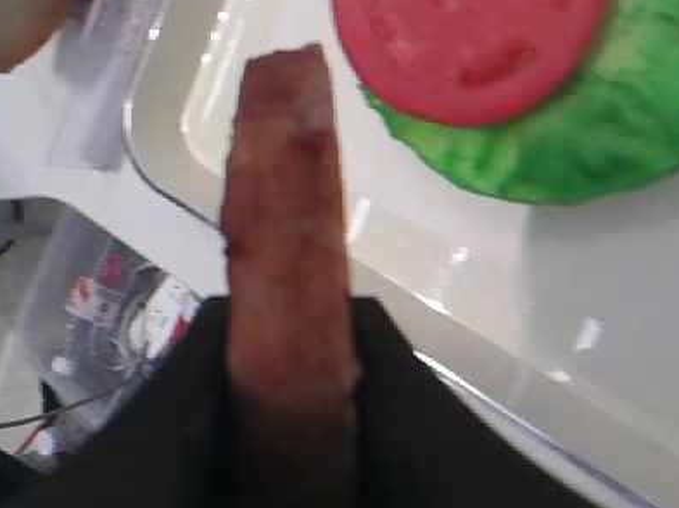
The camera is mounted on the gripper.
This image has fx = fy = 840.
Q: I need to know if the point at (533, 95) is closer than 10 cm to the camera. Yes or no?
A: no
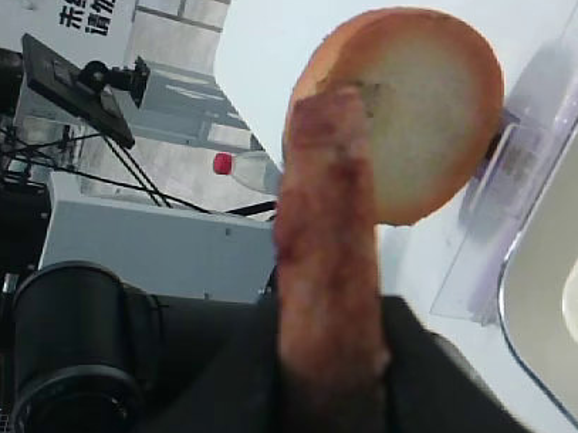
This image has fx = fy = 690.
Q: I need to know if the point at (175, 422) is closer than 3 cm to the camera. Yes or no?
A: no
